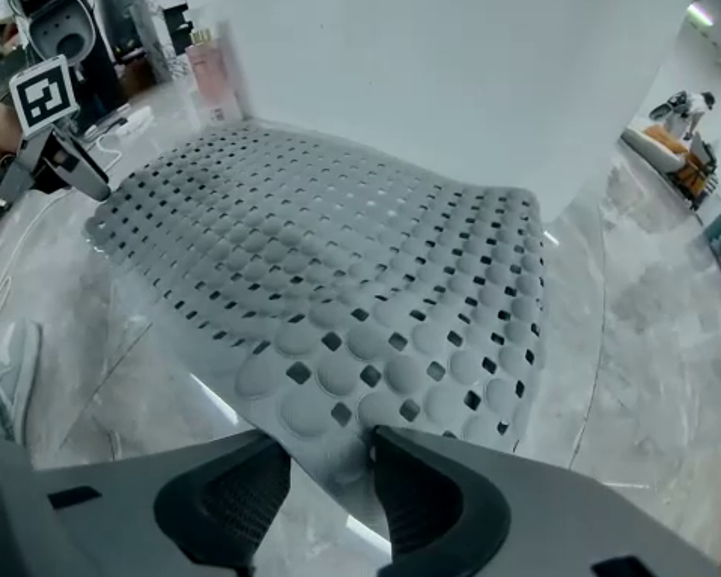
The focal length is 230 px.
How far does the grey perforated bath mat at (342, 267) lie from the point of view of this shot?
0.200 m
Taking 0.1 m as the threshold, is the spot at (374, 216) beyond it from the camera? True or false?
True
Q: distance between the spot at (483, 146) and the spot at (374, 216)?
0.169 m
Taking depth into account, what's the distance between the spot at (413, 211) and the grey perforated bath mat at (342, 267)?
0.117 m
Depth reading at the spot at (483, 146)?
0.248 m
